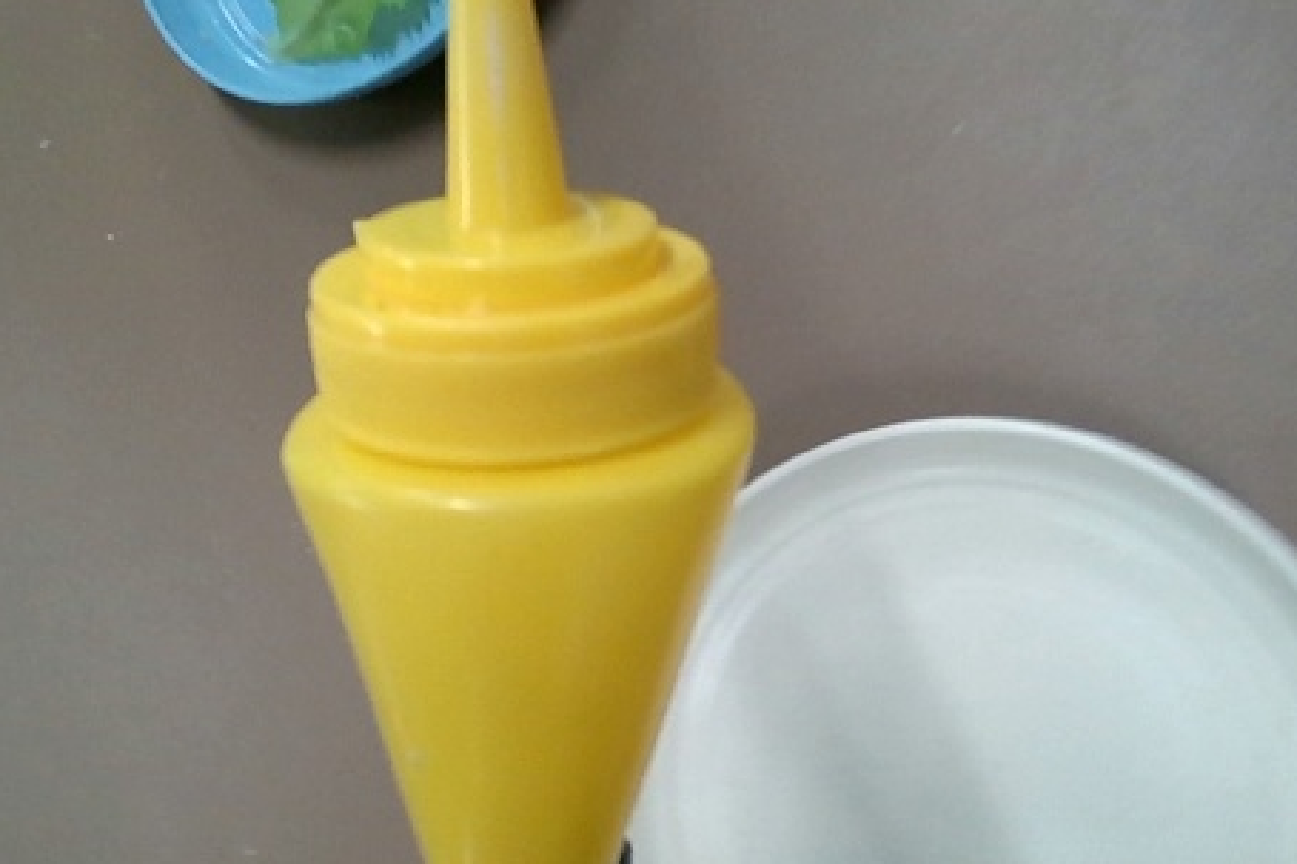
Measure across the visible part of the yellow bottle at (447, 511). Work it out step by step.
Real size ~ 3.7 cm
Opposite edges: (286, 469), (702, 578)
Size in pixels = sqrt((702 - 286)**2 + (578 - 469)**2) = 430 px
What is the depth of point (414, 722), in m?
0.09
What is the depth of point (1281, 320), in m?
0.27
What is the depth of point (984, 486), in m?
0.28
